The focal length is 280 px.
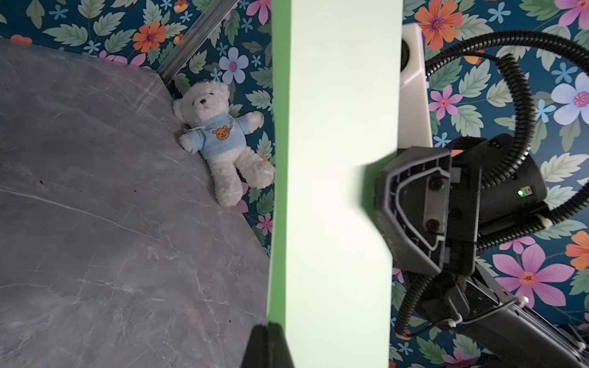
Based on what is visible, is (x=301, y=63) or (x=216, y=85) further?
(x=216, y=85)

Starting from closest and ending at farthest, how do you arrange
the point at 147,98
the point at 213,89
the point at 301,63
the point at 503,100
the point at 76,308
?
the point at 301,63
the point at 76,308
the point at 503,100
the point at 147,98
the point at 213,89

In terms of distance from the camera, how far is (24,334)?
0.938 ft

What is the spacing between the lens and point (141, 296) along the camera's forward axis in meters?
0.414

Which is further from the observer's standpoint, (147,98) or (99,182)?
(147,98)

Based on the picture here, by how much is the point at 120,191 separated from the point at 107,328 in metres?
0.210

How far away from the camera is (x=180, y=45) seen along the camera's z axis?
29.39 inches

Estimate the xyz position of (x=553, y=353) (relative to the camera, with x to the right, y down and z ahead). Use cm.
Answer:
(27.4, 16.9, 32.8)

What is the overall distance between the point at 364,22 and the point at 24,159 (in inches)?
19.13

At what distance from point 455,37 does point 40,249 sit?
30.26 inches

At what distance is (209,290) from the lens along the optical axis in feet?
1.740

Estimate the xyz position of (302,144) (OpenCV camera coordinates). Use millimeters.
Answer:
(2, -13, 98)

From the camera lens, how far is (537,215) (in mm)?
243

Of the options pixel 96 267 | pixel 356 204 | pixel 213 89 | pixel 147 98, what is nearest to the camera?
pixel 356 204

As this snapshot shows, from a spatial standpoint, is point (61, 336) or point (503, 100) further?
point (503, 100)

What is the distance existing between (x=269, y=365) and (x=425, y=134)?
168 millimetres

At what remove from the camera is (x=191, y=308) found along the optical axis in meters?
0.478

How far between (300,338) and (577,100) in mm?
686

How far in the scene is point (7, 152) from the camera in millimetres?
351

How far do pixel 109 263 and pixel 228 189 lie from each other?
30.9 cm

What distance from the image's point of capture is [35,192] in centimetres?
35.8

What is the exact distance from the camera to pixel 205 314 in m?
0.497

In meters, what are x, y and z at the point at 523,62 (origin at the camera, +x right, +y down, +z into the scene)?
(0.419, -0.211, 0.554)
